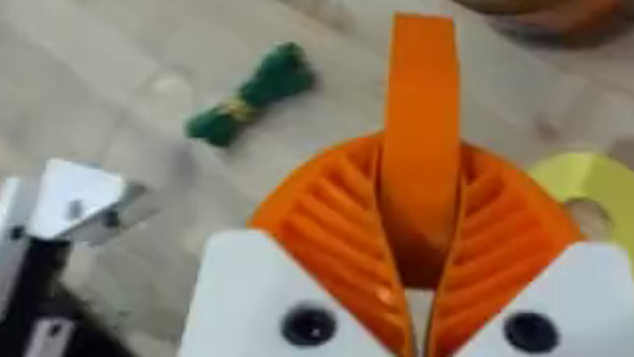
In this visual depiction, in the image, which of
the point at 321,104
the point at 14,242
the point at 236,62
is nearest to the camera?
the point at 14,242

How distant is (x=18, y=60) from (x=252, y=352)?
0.632 meters

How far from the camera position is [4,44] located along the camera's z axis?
2.313 ft

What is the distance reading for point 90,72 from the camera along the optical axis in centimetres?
64.4

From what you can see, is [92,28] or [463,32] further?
[92,28]

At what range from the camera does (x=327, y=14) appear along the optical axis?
0.535m

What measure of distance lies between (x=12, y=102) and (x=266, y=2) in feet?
0.888

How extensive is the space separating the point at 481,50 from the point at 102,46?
0.339 meters

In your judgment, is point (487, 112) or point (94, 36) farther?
point (94, 36)

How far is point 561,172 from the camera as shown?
416mm

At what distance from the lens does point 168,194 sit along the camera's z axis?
58.0 centimetres

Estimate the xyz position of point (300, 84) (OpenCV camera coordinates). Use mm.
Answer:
(-12, -67, 525)

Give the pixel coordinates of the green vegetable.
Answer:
(252, 94)

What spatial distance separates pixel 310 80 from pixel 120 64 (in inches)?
7.42

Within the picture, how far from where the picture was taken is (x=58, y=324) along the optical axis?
42.9cm

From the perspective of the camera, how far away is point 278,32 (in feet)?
1.821

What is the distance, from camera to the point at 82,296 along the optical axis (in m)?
0.608

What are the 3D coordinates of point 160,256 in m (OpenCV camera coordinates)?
(-0.117, 0.058, 0.574)
